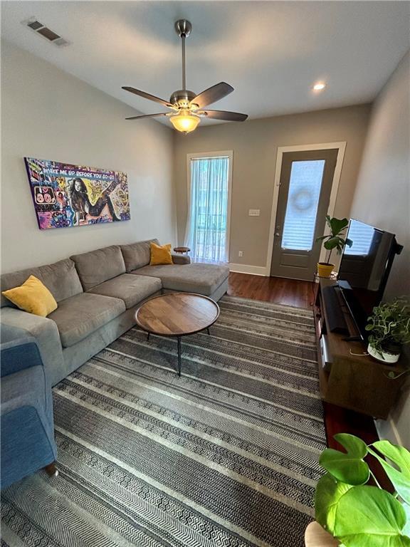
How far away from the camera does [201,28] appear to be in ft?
5.93

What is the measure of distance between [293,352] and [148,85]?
347cm

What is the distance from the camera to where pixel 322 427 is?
152 centimetres

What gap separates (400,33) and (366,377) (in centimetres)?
269

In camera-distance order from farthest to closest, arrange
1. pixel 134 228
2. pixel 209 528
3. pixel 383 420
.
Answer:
pixel 134 228
pixel 383 420
pixel 209 528

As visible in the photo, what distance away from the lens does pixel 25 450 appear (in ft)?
3.45

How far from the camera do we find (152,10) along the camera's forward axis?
1.63 m

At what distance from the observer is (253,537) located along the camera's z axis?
3.35 feet

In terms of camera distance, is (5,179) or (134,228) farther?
(134,228)

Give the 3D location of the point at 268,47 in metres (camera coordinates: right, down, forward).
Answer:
(0.57, -2.03, 2.01)

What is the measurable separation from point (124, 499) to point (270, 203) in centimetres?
409

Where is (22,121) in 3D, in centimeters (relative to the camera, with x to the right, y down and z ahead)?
(-171, -143, 210)

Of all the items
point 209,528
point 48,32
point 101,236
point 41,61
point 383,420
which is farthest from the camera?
point 101,236

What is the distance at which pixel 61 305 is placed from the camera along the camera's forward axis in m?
2.21

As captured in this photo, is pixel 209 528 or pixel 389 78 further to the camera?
pixel 389 78

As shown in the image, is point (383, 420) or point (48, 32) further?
point (48, 32)

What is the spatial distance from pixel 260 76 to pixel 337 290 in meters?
2.51

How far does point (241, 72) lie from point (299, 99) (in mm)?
1085

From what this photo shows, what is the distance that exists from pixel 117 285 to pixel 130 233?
1289mm

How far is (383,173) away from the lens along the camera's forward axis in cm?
232

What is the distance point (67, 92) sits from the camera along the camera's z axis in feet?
8.04

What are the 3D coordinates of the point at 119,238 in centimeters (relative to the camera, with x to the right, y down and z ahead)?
(-132, -54, 344)

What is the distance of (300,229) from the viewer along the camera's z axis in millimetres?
3926
